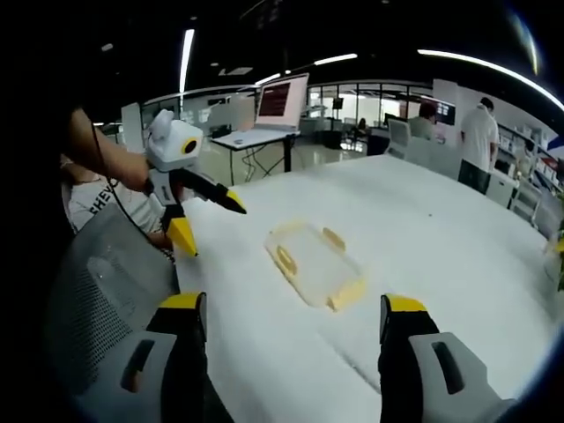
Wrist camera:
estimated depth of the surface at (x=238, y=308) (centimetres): 22.9
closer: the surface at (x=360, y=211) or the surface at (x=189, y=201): surface at (x=360, y=211)
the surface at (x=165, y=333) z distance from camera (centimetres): 5.8
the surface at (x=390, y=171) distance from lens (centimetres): 74.2
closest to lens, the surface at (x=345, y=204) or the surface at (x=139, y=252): surface at (x=139, y=252)
